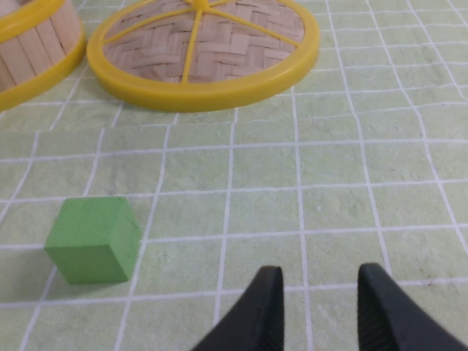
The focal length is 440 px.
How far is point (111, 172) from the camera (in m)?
0.305
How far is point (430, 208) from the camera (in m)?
0.272
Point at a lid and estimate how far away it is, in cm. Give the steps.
Position in the image: (204, 53)
Opposite edges: (87, 56), (317, 56)
Apparent span = 317 - 87 = 230 px
Actual span ≈ 20.1 cm
Distance = focal length · actual span / apparent span = 440 · 20.1 / 230 = 38.5 cm
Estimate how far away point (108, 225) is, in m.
0.223
